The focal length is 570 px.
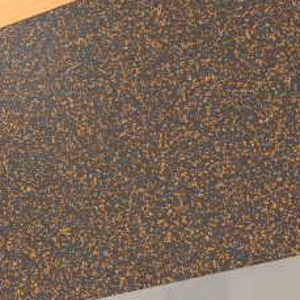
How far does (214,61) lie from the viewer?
0.292 metres

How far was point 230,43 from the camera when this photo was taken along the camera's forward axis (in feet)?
0.960

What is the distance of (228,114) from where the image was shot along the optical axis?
28.6cm

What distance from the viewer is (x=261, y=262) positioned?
27.1 centimetres

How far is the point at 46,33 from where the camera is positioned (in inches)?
12.07

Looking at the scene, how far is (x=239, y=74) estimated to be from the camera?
0.948 ft

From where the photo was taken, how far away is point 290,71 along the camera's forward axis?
286 mm

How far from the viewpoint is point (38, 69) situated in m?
0.303

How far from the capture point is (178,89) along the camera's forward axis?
29.2 centimetres
